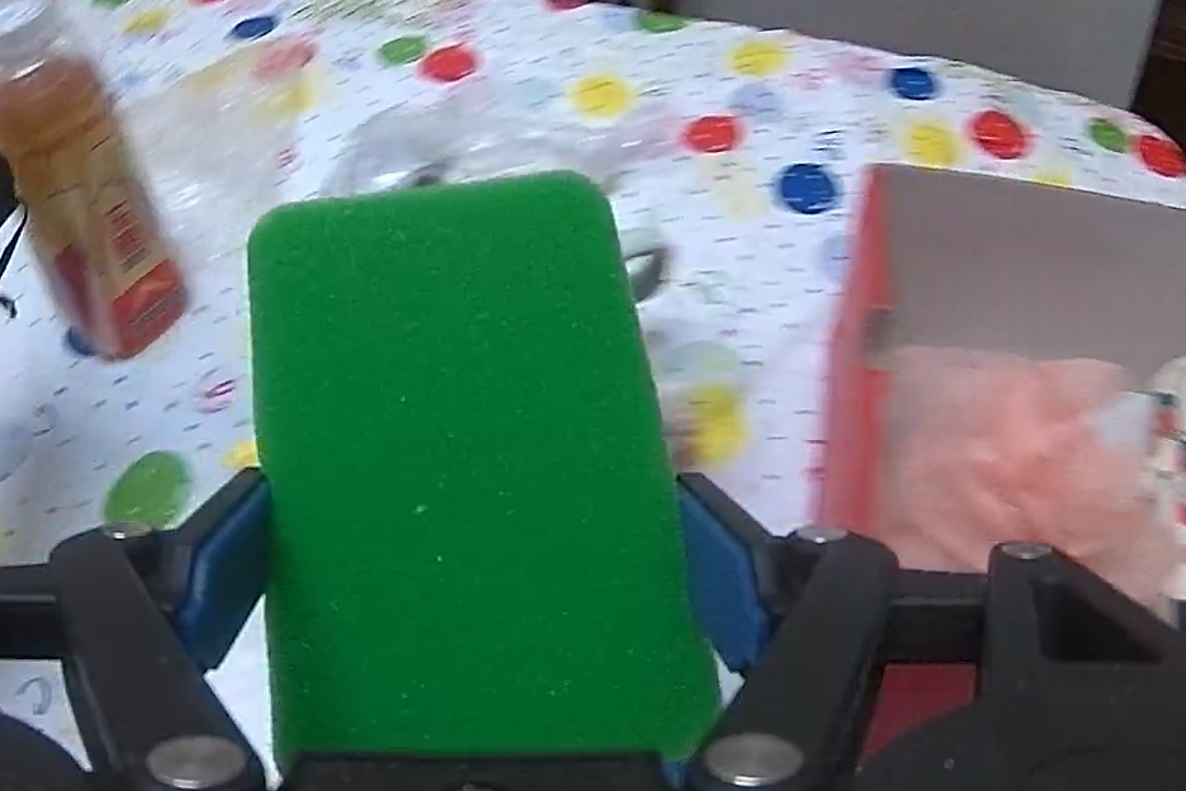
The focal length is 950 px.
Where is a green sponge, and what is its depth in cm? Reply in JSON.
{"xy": [474, 581], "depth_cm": 12.8}
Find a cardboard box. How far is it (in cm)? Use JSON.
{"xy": [967, 260], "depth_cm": 37.1}
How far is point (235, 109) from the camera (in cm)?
61.9
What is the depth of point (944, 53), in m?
1.273
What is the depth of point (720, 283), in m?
0.470
